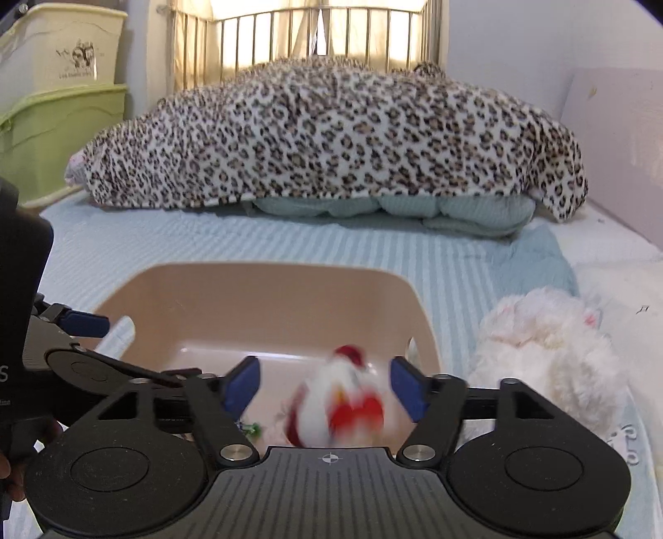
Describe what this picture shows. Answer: A gripper with blue-tipped fingers is over a beige bin holding a blurry red and white item, on a bed with a fluffy white plush to the right and a leopard-print blanket behind.
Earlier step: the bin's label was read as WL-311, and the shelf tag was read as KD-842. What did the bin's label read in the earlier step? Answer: The bin's label read WL-311.
Does the metal railing at <307, 46> fall at a range of less than 90 centimeters from the camera? Reply YES or NO. Answer: NO
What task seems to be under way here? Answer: Putting soft toys in a bin
Along the viewing direction, how far away is point <85, 352>? Give it in cm. Answer: 12.4
